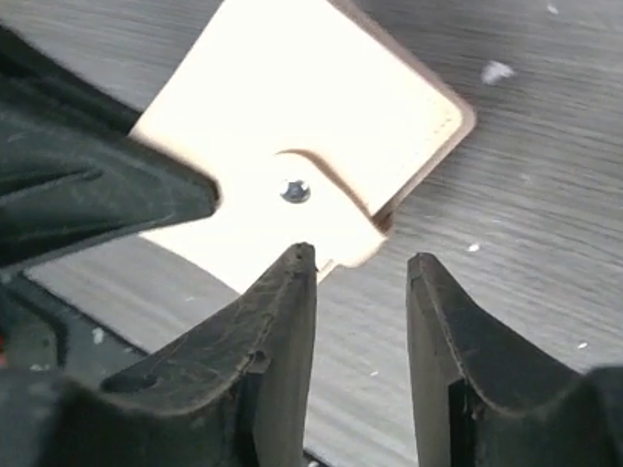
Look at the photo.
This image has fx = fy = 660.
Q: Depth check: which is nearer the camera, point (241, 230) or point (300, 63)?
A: point (300, 63)
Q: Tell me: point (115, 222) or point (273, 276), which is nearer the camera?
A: point (273, 276)
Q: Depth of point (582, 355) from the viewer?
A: 22.0cm
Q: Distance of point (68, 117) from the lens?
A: 19.5cm
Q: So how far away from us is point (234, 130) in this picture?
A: 20.0cm
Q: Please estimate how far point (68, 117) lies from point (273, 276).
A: 10.3cm
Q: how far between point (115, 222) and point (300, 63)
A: 7.9cm
